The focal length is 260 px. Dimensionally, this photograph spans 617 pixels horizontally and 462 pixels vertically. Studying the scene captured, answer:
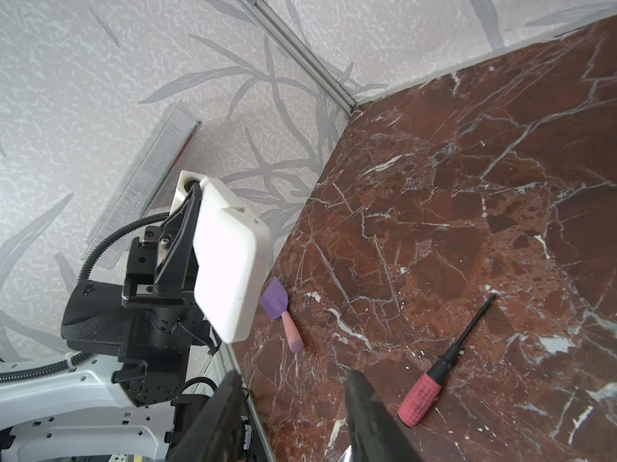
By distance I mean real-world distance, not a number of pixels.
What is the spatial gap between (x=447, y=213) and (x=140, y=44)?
689 mm

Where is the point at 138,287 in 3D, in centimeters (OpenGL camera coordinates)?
(-14.2, -4.4, -20.7)

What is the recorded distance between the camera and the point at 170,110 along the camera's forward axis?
52.2 cm

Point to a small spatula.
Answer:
(291, 333)

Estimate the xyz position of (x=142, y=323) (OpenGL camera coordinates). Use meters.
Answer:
(-0.173, -0.091, -0.259)

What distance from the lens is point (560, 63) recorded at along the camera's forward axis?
0.362 metres

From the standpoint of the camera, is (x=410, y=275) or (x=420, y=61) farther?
(x=420, y=61)

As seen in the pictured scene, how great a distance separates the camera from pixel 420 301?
35.5cm

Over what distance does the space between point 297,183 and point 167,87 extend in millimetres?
396

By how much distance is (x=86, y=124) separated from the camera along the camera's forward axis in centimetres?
52.8

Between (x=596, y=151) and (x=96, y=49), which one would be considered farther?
(x=96, y=49)

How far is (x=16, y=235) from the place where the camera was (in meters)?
0.501

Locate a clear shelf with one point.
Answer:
[145, 180]

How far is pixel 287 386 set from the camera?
0.466m

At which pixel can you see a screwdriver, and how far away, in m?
(446, 364), 0.289 m

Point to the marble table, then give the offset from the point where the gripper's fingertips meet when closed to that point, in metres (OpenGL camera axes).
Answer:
[491,200], offset (0.237, 0.087, -0.253)

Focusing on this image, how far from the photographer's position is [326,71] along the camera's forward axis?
73.8cm

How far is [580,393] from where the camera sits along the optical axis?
0.733 feet

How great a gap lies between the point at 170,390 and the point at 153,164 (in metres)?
0.395

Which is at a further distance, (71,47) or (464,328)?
(71,47)

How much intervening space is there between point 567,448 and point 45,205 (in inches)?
33.26
